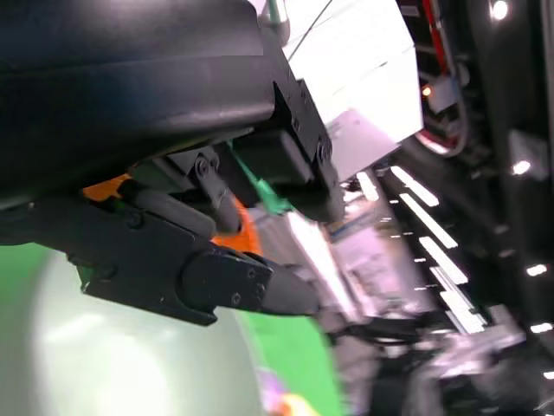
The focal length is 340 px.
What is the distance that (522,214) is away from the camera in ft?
12.872

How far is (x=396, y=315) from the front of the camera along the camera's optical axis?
2257 mm

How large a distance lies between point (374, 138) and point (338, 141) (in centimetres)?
18.0

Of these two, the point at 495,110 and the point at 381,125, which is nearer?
the point at 381,125

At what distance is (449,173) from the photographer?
5090 mm

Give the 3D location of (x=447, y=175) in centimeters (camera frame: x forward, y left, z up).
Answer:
(513.6, -249.4, 50.2)

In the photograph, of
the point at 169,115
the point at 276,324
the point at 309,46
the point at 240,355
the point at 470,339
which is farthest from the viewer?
the point at 470,339

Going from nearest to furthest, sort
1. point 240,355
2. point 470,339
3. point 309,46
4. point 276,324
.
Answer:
point 240,355 < point 276,324 < point 309,46 < point 470,339

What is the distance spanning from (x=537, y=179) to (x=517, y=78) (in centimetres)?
113.8

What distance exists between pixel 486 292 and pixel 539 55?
4021 mm

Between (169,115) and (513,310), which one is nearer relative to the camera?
(169,115)

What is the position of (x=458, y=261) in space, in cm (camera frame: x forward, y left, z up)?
(578.8, -300.8, -90.1)

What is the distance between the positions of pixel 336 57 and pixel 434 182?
4.266 m

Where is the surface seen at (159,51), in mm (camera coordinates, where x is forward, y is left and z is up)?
(62, 22, 29)

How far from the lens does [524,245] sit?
13.731 ft

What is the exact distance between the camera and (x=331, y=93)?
2040mm

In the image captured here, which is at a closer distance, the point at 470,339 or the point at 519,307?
the point at 470,339

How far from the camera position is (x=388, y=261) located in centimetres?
605.1

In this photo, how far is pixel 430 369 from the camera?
2310 millimetres

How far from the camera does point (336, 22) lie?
74.03 inches

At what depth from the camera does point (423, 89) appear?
14.065ft

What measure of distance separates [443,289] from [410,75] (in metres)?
4.888

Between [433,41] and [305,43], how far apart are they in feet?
9.689
